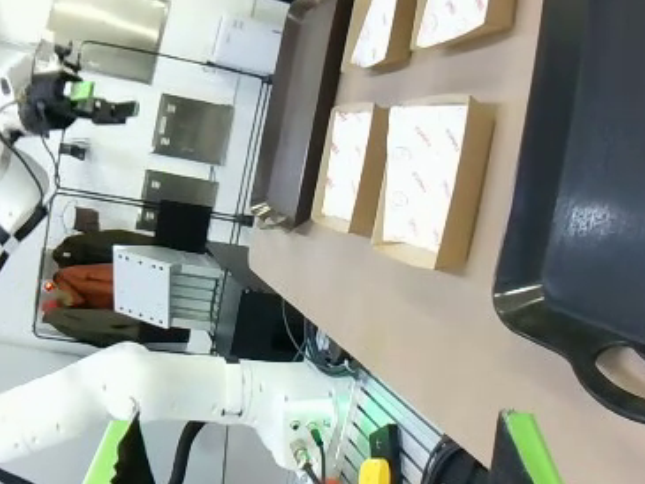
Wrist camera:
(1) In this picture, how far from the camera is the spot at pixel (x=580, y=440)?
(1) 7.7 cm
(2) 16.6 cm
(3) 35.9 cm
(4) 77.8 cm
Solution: 3
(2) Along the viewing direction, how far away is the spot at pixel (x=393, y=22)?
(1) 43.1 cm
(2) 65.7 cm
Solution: 2
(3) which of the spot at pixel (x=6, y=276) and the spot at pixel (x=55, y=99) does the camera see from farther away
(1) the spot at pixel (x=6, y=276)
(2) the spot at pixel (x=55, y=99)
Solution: 1
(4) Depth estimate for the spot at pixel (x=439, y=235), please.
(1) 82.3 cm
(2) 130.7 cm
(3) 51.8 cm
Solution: 3
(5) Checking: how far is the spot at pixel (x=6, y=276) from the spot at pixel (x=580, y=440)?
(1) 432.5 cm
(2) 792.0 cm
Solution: 1
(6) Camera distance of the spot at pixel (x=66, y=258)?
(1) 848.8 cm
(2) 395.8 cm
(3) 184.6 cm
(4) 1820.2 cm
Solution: 2
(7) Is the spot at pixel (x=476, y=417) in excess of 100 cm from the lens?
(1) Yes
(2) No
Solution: 2
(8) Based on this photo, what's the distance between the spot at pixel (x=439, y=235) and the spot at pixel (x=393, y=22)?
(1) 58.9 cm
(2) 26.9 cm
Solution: 2
